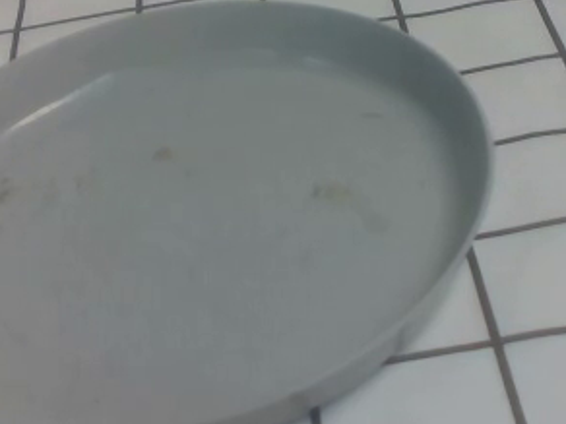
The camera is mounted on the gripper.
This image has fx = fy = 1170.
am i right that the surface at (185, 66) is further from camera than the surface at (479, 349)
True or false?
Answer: True
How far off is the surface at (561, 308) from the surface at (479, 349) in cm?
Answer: 2.6 centimeters
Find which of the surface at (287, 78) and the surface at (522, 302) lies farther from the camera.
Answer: The surface at (287, 78)
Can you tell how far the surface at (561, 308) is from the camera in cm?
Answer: 31.7 centimeters
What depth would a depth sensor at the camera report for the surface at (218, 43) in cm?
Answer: 43.6 centimeters
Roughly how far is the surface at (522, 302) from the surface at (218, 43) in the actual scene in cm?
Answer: 17.0 centimeters
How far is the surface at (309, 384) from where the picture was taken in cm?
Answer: 29.0 centimeters
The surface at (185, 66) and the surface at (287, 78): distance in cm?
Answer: 4.2 centimeters
